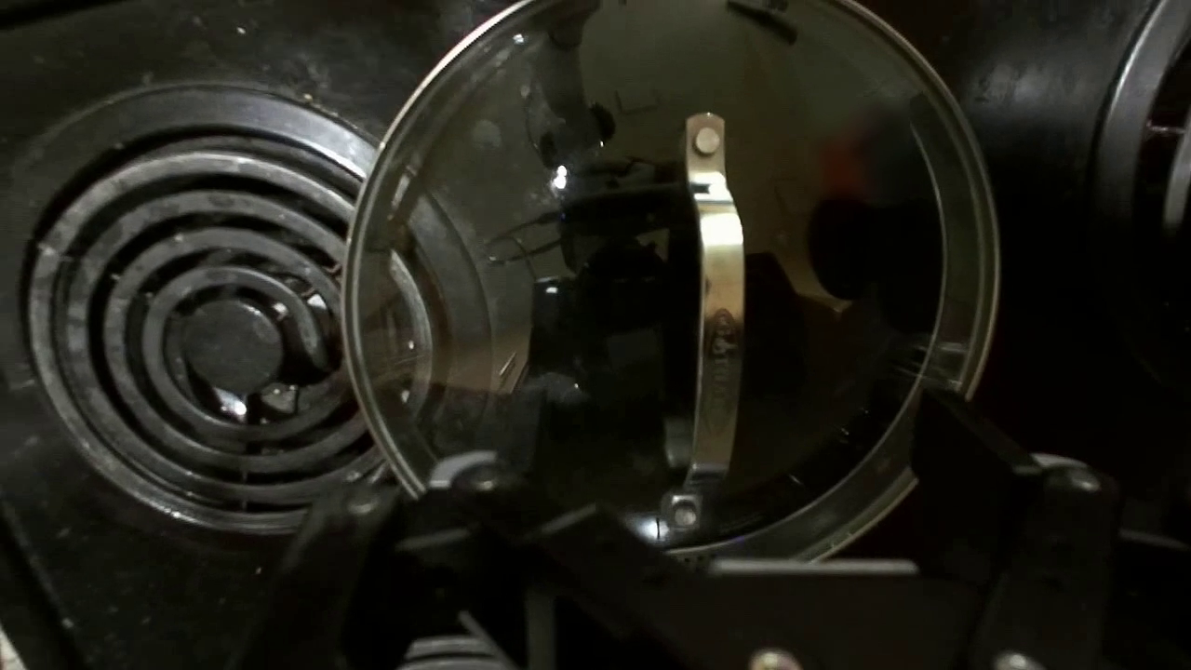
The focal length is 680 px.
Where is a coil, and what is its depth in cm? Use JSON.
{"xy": [232, 345], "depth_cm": 24.8}
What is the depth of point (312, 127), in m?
0.23
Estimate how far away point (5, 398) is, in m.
0.26
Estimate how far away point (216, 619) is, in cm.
29.4
